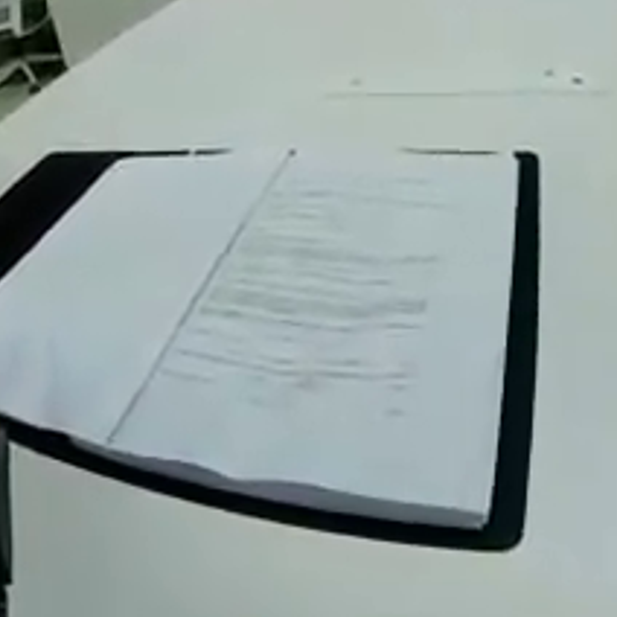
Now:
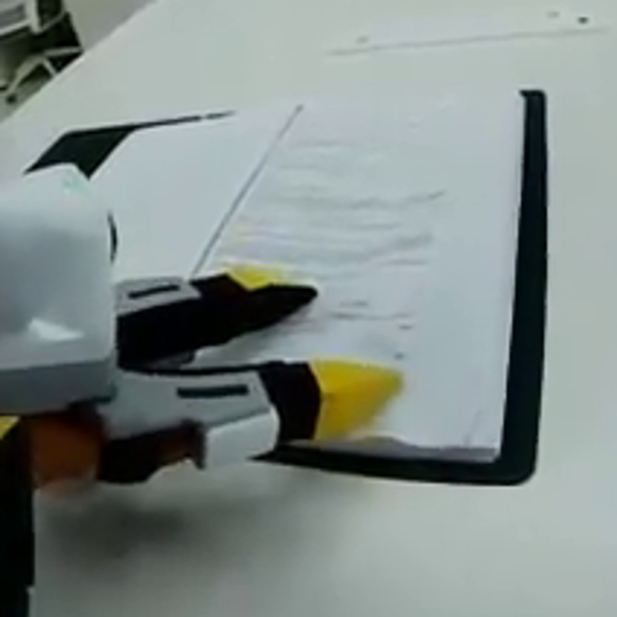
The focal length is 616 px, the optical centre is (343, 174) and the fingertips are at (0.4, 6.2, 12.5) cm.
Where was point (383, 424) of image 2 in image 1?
[374, 482]
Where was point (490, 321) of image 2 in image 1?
[481, 386]
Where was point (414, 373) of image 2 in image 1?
[406, 434]
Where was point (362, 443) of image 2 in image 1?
[351, 502]
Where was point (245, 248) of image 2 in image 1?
[237, 295]
